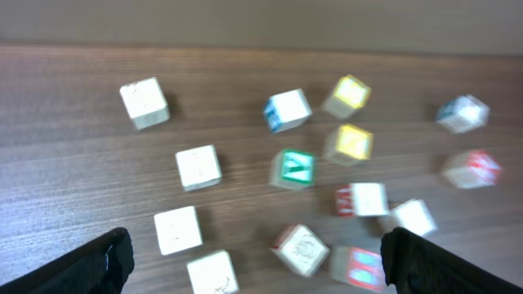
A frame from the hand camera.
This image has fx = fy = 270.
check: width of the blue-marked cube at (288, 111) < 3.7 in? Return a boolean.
true
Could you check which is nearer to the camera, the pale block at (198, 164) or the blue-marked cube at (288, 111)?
pale block
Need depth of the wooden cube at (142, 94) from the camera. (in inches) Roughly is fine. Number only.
9
